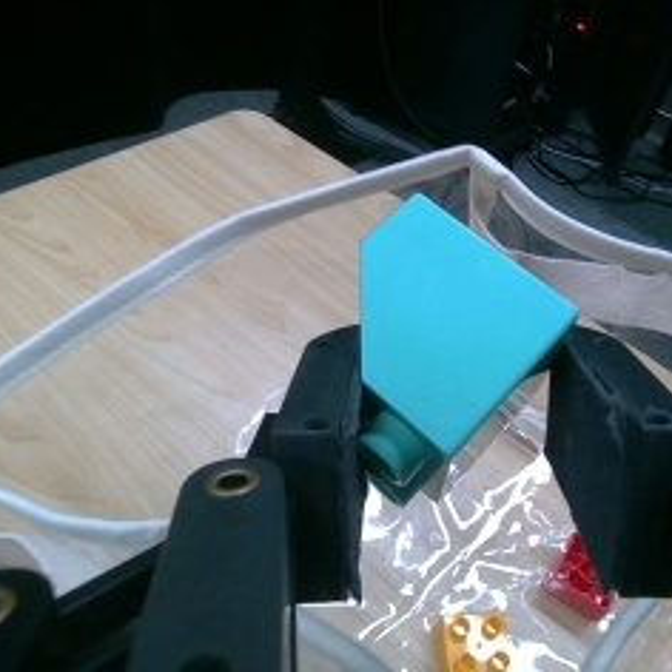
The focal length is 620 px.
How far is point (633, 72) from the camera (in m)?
1.683
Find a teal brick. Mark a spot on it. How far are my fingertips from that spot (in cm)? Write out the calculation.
Where the fingertips would meet: at (457, 366), depth ≈ 11.2 cm
Teal brick: at (454, 323), depth ≈ 9.0 cm
Forward = object depth − fingertip depth = 9.0 − 11.2 = -2.2 cm
Right of the fingertips ≈ -0.2 cm
Down from the fingertips ≈ -0.8 cm
Distance = √(forward² + right² + down²) = √((-2.2)² + (-0.2)² + (-0.8)²) = 2.3 cm
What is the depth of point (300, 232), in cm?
50.2
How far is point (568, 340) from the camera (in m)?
0.092
